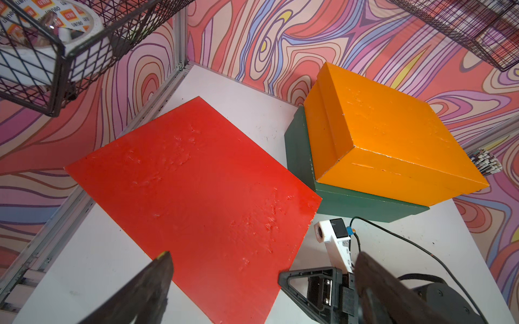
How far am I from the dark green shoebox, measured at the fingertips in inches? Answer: approximately 15.5 in
